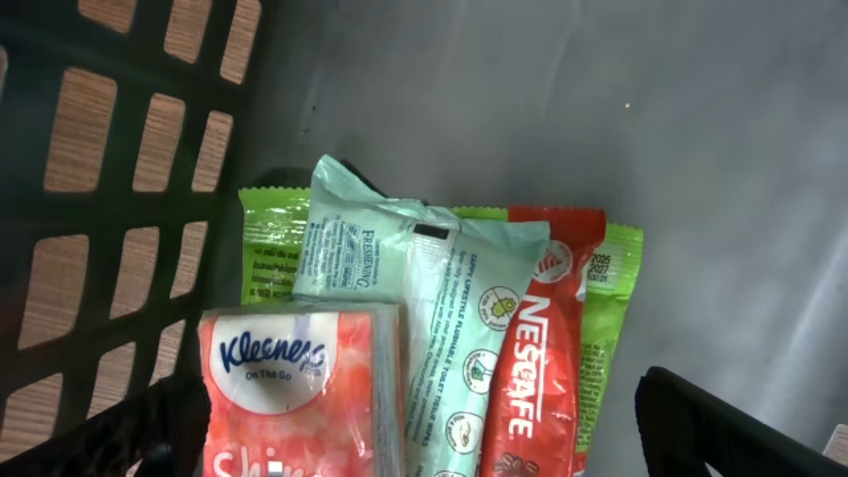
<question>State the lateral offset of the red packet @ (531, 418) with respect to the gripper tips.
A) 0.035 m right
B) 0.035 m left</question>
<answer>A) 0.035 m right</answer>
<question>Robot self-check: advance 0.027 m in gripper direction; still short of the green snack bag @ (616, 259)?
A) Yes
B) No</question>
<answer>A) Yes</answer>
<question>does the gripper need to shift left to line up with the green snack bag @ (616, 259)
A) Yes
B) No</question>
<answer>B) No</answer>
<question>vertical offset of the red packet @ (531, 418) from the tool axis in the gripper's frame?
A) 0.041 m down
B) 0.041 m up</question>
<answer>A) 0.041 m down</answer>
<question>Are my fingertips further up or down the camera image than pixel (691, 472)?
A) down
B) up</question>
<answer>B) up</answer>
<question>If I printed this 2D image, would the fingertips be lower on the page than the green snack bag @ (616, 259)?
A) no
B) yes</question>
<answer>B) yes</answer>
